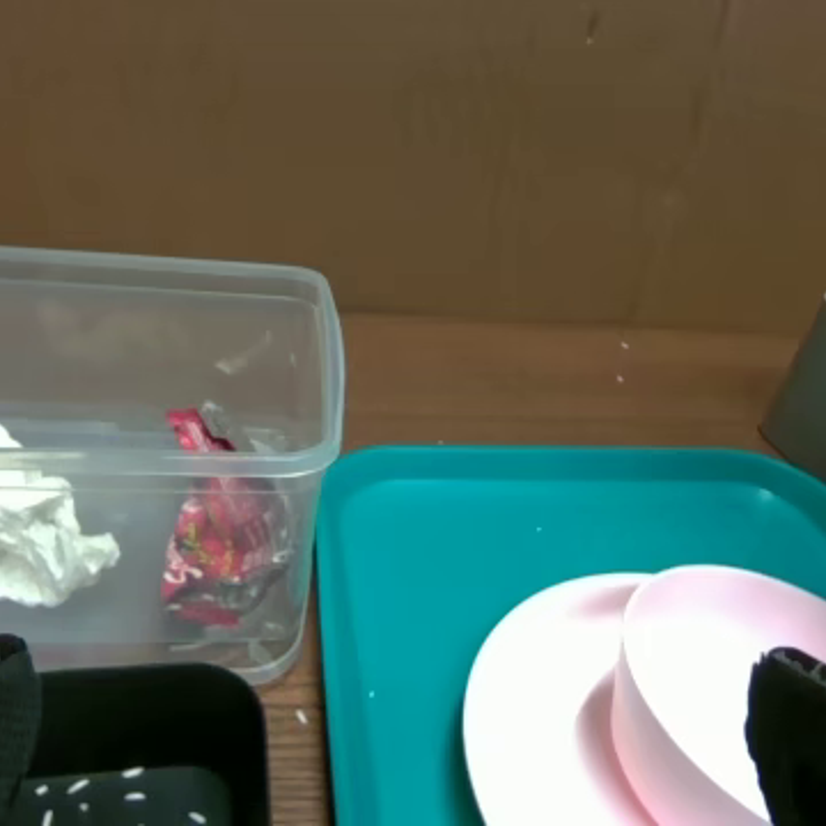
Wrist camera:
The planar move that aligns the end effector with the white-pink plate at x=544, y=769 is 5.3 cm right and 15.8 cm down.
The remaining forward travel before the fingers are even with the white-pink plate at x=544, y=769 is 11.1 cm.
